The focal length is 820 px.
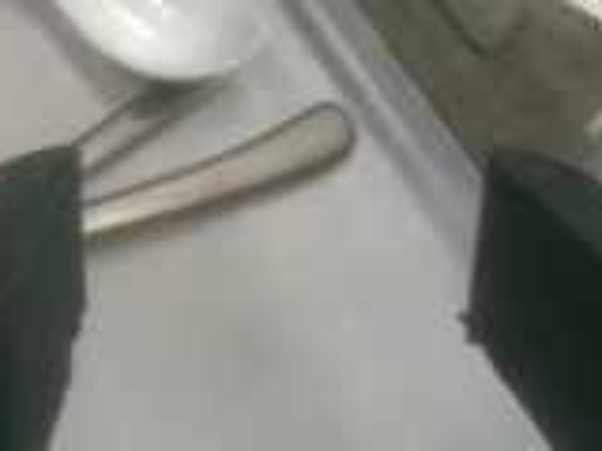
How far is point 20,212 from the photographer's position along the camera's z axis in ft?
0.26

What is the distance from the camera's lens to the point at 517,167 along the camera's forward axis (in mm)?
96

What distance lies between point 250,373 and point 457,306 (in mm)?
62

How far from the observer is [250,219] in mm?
224

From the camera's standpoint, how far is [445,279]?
23.4 centimetres

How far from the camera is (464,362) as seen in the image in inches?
8.78

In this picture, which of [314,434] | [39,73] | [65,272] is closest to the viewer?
[65,272]

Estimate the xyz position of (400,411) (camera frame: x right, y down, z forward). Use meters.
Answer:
(0.024, 0.045, 0.211)

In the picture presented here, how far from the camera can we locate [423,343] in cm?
22.2

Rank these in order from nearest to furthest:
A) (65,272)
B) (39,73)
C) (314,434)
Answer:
(65,272)
(314,434)
(39,73)

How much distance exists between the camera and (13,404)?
70 millimetres

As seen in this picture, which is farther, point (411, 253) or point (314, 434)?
point (411, 253)

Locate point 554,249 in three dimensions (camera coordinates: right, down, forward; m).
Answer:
(0.025, 0.002, 0.087)

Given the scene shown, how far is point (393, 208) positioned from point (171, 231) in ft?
0.21

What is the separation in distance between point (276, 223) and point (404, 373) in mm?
51

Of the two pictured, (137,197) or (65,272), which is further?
(137,197)

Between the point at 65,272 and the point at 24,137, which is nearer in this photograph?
the point at 65,272

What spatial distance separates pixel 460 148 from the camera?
258mm

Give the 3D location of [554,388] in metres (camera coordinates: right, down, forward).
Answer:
(0.025, 0.016, 0.089)

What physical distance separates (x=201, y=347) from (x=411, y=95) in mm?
111

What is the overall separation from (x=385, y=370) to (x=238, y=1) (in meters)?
0.12

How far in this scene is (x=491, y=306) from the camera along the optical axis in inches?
3.96

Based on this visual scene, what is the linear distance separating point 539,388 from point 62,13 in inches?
7.73
